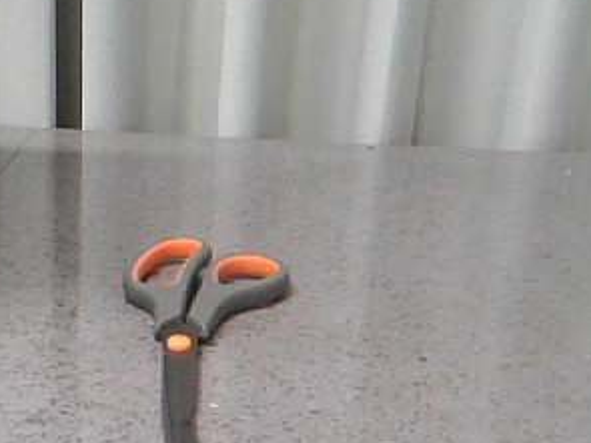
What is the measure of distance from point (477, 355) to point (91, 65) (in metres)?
0.445

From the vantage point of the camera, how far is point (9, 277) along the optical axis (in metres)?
0.469

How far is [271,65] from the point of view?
775 mm

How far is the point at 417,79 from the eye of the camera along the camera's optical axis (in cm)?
80.1

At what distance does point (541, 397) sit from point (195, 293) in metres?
0.157

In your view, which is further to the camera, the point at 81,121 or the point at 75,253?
the point at 81,121

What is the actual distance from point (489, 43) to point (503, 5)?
0.029 metres

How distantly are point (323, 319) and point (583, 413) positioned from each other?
0.119 metres

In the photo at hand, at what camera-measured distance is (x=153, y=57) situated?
778 millimetres

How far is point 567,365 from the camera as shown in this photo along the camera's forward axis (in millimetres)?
432

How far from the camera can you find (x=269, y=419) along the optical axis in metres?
0.359

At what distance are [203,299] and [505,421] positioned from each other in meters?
0.140

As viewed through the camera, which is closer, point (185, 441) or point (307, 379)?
point (185, 441)

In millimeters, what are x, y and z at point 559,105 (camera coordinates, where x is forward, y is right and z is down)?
(812, 203, -89)

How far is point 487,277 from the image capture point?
52.9 cm

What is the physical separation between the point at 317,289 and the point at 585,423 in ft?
0.497

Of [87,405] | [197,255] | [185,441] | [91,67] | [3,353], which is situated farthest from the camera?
[91,67]

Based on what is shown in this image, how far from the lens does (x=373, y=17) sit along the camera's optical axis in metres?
0.769

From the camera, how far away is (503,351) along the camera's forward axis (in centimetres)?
43.9

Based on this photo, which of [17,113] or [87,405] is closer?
[87,405]

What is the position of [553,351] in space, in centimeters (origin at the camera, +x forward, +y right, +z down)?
(44.4, 11.0, 5.7)

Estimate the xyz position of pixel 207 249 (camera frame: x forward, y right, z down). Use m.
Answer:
(0.503, -0.045, 0.014)

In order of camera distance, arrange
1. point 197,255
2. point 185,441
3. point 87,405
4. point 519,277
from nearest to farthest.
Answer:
point 185,441, point 87,405, point 197,255, point 519,277
